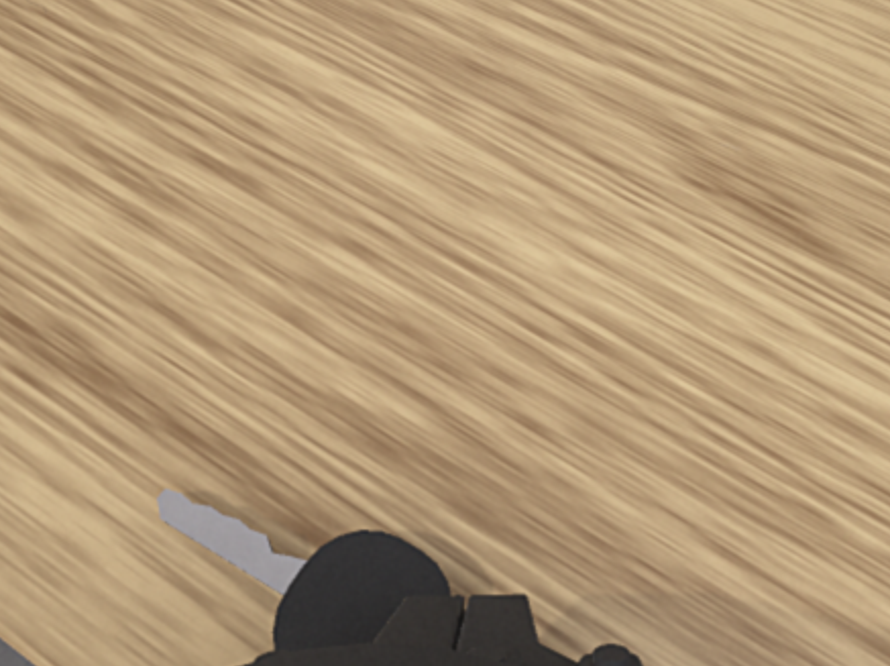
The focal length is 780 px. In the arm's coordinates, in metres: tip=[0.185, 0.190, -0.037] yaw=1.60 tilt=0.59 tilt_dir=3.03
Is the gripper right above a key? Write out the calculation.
Key: pixel (322, 583)
Where the gripper would land: (467, 657)
Gap right in the picture ≈ -0.025 m
Gap up in the picture ≈ 0.011 m
Picture right, in the arm's axes = (cos(yaw), sin(yaw)) = (cos(1.60), sin(1.60)) = (-0.029, 1.000)
Picture up, in the arm's axes = (-sin(yaw), cos(yaw)) = (-1.000, -0.029)
Move = gap right × picture right + gap up × picture up = -0.025 × (-0.029, 1.000) + 0.011 × (-1.000, -0.029) = (-0.010, -0.025) m
New position = tip + move = (0.185, 0.190) + (-0.010, -0.025) = (0.175, 0.165) m
Length of the move = √((-0.010)² + (-0.025)²) = 0.027 m
Lined up (within 0.02 m)? 0.027 ≥ 0.02, so no
